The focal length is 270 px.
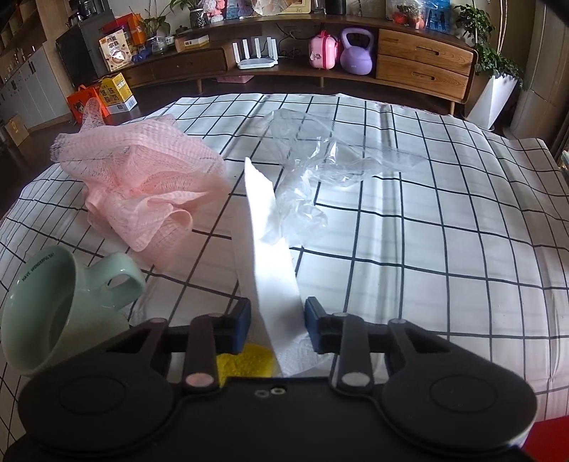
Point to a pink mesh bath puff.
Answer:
(142, 192)

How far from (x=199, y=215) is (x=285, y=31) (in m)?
1.540

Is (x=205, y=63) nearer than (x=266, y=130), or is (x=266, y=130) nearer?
(x=266, y=130)

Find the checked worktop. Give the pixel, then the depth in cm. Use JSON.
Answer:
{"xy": [427, 249], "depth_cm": 17.9}

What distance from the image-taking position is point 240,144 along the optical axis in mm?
276

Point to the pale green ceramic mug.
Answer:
(53, 313)

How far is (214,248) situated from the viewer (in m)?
0.199

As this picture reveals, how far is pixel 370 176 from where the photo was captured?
22.9 cm

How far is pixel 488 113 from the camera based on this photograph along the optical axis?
967 millimetres

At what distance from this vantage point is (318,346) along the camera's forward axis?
0.349 feet

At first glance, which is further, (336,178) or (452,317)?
(336,178)

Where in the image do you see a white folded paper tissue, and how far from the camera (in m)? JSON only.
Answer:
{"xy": [272, 270], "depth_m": 0.143}

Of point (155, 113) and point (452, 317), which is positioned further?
point (155, 113)

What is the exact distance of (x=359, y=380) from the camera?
0.059m

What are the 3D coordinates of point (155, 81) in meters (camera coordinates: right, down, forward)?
(-0.855, -1.097, 1.426)

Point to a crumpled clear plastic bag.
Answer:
(320, 160)

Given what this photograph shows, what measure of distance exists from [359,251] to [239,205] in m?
0.106

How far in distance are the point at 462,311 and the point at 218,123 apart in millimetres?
331

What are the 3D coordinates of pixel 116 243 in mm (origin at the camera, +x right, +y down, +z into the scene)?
(-150, 2, 211)

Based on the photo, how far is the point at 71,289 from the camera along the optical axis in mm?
144

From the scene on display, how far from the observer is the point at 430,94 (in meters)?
1.031

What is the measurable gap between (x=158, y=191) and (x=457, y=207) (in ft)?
0.786
